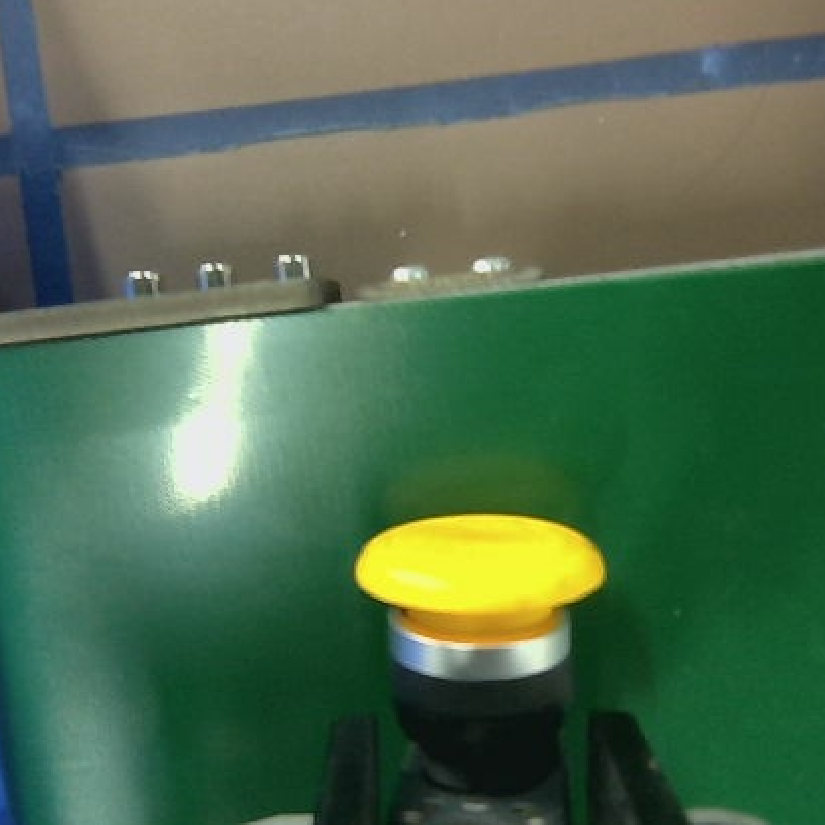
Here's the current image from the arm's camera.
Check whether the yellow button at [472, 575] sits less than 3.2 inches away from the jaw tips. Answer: Yep
